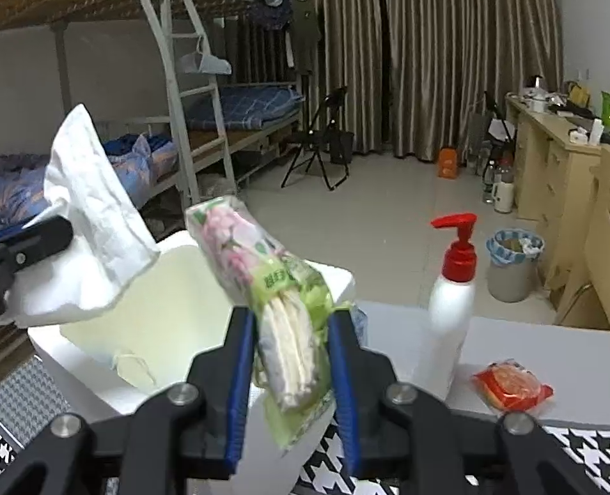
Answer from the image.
The spot at (388, 207) has a depth from the camera of 2.68 m.
Seen from the camera, the spot at (40, 254) lies at a depth of 0.16 m.
Of the spot at (25, 285) and the spot at (297, 343), the shallower in depth is the spot at (297, 343).
The segment joining the spot at (40, 254) and the spot at (25, 285) has a length of 0.02 m.
Of the spot at (240, 338) and the spot at (260, 15), the more remote from the camera is the spot at (260, 15).
Seen from the camera, the spot at (368, 338) lies at a depth of 0.46 m.
The estimated distance from the spot at (368, 338) to the spot at (260, 15) is 2.84 m.
